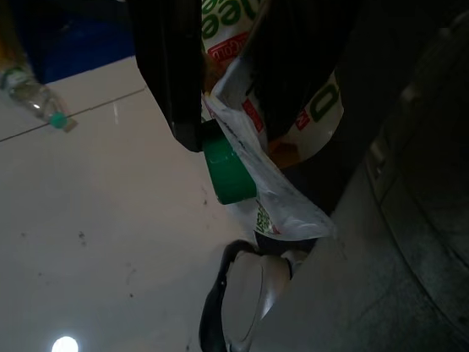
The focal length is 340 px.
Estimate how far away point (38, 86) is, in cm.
68.0
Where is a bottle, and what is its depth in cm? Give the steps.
Pixel: (13, 79)
Edge pixels: (24, 107), (42, 85)
Size in the image = √((42 − 24)² + (107 − 85)²) = 28 px
Actual size ≈ 5.7 cm
Depth = focal length × actual size ÷ size in the image = 340 × 5.7 ÷ 28 = 69.2 cm
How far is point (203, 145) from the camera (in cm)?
10.2
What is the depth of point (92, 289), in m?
0.57
